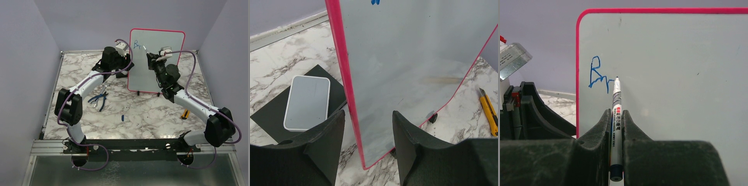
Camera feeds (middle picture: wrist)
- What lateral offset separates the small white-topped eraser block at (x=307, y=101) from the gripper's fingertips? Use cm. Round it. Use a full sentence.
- Compared with the fingertips, the small white-topped eraser block at (x=307, y=101) sits off to the side by 11cm to the left.
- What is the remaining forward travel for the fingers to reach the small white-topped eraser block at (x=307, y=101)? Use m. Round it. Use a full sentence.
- The axial distance from the jaws to the small white-topped eraser block at (x=307, y=101) is 0.08m.
